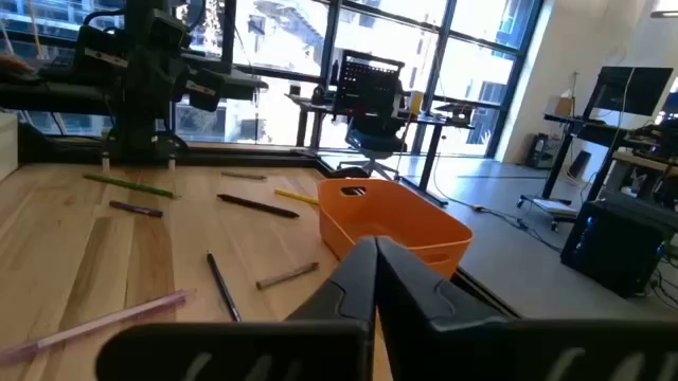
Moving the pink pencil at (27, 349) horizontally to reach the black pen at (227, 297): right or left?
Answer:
right
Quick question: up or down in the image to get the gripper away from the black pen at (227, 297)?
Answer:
up
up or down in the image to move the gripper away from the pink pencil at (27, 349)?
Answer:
up
